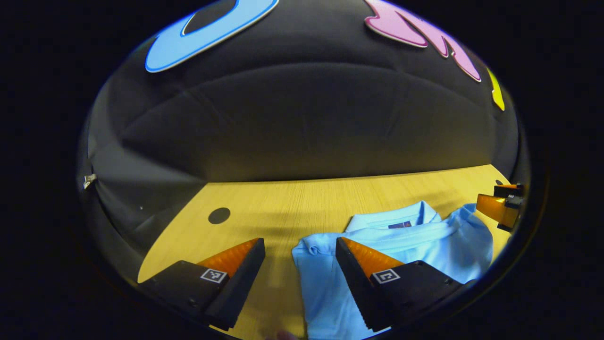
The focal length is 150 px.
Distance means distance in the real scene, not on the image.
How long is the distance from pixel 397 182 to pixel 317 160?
19.3cm

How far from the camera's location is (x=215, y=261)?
82mm

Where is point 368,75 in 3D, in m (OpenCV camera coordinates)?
(0.094, -0.154, 0.152)

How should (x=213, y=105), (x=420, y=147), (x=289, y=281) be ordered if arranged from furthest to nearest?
(x=420, y=147)
(x=213, y=105)
(x=289, y=281)

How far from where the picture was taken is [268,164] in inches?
11.87

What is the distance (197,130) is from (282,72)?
0.640 ft

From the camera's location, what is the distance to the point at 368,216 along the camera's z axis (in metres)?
0.226

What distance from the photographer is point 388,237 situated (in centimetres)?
17.4

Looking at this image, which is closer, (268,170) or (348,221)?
(348,221)

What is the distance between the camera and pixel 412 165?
283 mm

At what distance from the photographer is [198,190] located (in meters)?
0.368

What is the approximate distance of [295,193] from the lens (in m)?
0.318

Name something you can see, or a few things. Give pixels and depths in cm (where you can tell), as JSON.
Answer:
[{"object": "wooden table", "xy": [283, 208], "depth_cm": 28.2}, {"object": "light-blue shirt", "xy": [424, 240]}]

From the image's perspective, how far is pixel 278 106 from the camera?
0.202 metres

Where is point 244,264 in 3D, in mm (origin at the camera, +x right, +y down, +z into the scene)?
(-42, 76, 86)

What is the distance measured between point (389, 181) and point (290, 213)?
0.233 m

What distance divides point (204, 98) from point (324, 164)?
0.262m
